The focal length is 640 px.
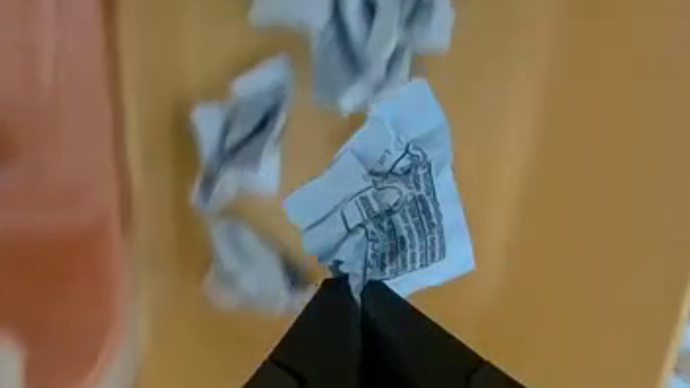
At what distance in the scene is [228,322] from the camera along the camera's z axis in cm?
22.9

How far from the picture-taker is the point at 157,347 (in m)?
0.193

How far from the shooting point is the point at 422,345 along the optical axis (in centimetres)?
8.0

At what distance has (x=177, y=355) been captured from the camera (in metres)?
0.202

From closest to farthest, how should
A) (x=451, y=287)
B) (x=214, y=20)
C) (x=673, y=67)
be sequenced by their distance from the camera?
(x=673, y=67)
(x=214, y=20)
(x=451, y=287)

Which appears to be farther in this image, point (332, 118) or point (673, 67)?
point (332, 118)

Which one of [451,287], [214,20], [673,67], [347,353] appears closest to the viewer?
[347,353]

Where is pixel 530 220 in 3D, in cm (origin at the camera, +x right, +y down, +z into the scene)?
(6.3, 0.9, 22.5)

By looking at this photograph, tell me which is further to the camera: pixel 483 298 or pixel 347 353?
pixel 483 298

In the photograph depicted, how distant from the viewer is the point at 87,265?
190 mm

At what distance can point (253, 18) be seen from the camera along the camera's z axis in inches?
7.37

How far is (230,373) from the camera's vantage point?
223 millimetres

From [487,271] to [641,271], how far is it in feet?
0.223

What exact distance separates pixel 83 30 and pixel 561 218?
0.160 metres

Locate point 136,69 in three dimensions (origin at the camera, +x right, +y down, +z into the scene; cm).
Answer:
(-6.4, -3.8, 18.8)

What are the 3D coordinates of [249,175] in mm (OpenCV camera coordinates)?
(-30, -6, 197)

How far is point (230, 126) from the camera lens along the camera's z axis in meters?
0.194

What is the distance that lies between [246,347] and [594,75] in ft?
0.482

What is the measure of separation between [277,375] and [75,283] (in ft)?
0.445

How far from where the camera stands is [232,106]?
19.4cm

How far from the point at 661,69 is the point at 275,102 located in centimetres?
10.5

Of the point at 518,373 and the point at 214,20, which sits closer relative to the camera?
the point at 214,20

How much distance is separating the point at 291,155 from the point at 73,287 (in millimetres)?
79
